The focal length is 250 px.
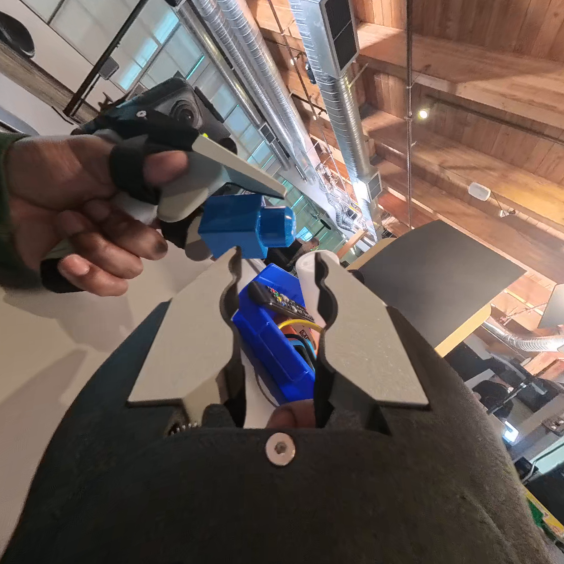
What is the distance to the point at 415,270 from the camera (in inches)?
28.25

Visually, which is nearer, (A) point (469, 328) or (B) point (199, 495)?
(B) point (199, 495)

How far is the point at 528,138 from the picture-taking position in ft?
8.534

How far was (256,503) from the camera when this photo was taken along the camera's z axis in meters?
0.044

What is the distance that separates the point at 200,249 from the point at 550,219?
3946 mm

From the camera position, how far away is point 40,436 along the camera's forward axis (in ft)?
0.393

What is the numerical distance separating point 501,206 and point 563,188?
79.6cm

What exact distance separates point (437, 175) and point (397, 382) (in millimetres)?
5181

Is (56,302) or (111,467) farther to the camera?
(56,302)

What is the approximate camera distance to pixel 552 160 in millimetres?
2608

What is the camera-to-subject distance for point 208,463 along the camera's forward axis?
0.049 m

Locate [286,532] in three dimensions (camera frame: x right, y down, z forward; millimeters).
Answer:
(1, 40, 41)

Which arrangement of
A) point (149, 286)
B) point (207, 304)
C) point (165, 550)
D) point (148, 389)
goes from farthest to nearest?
point (149, 286)
point (207, 304)
point (148, 389)
point (165, 550)

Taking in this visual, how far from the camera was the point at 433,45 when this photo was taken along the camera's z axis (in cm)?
243.9

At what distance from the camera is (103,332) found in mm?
190

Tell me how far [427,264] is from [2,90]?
964mm

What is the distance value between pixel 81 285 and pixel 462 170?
4179mm

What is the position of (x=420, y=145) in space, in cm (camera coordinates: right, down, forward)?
(196.9, -195.0, 353.4)

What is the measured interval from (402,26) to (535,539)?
13.035 feet

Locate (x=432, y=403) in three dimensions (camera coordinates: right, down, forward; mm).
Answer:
(38, 31, 64)

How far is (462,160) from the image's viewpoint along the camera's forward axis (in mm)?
3238

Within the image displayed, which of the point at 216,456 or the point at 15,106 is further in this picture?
the point at 15,106

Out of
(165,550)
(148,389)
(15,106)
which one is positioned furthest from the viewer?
(15,106)
